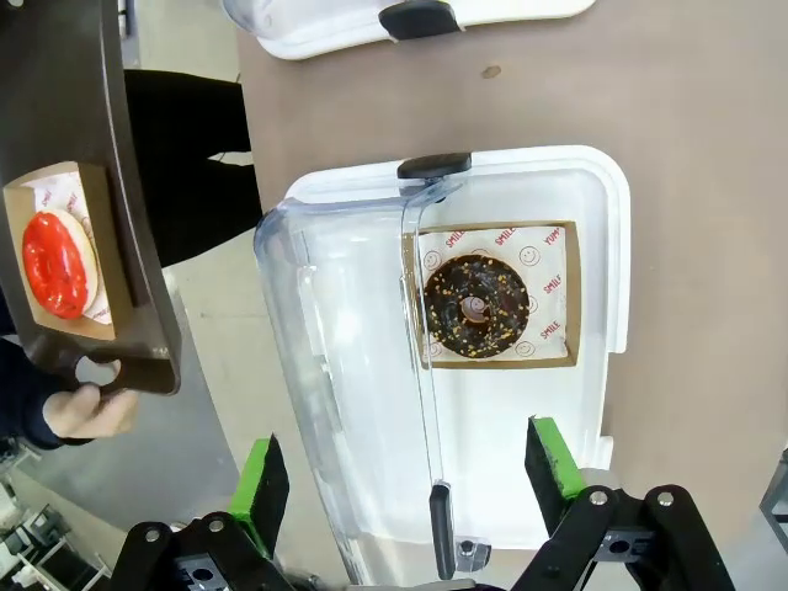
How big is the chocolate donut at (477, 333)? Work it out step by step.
True size ≈ 8.9 cm
Edges: (477, 255), (477, 357)
Size in the image = 357 − 255 = 102 px
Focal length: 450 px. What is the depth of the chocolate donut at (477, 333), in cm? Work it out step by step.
Distance = focal length × true size / size in the image = 450 × 8.9 / 102 = 39.3 cm
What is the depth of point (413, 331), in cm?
40.5
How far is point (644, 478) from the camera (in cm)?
42.7
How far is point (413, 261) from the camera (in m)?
0.390
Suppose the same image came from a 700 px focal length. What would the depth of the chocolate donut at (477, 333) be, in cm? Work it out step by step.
Distance = focal length × true size / size in the image = 700 × 8.9 / 102 = 61.1 cm
